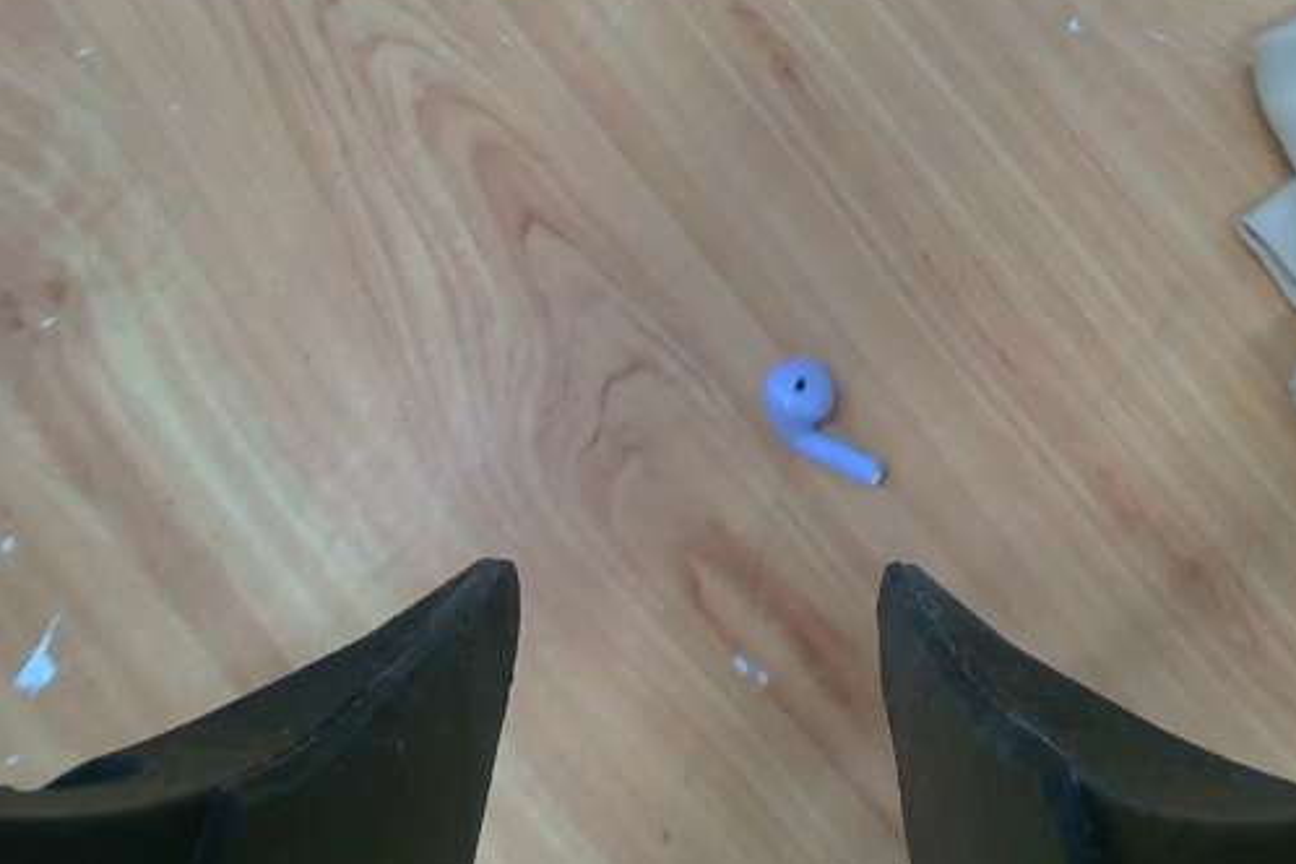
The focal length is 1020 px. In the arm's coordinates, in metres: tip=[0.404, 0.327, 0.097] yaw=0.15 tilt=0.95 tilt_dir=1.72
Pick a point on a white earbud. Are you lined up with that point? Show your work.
White earbud: at (795, 386)
Going straight down, the gripper lands at: (708, 574)
Gap right in the image ≈ 0.019 m
Gap up in the image ≈ 0.041 m
Image right, in the arm's axes = (cos(yaw), sin(yaw)) = (cos(0.15), sin(0.15)) = (0.989, 0.149)
Image up, in the arm's axes = (-sin(yaw), cos(yaw)) = (-0.149, 0.989)
Move = gap right · image right + gap up · image up = 0.019 · (0.989, 0.149) + 0.041 · (-0.149, 0.989) = (0.013, 0.043) m
Goal = tip + move = (0.404, 0.327) + (0.013, 0.043) = (0.417, 0.370) m
Length of the move = √(0.013² + 0.043²) = 0.045 m
Lined up (within 0.02 m)? 0.045 ≥ 0.02, so no
